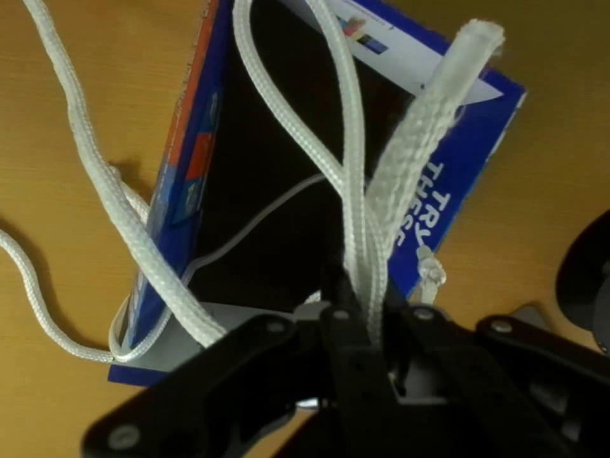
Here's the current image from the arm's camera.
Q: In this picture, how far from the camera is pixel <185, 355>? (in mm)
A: About 313 millimetres from the camera.
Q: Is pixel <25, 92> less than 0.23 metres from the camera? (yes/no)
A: No.
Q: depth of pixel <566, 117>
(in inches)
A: The camera is 20.0 inches from pixel <566, 117>.
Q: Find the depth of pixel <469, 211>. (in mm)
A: That's 540 millimetres.
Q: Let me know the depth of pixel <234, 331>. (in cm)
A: It's about 11.8 centimetres away.
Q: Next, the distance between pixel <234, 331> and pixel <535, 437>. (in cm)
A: Around 6.8 centimetres.
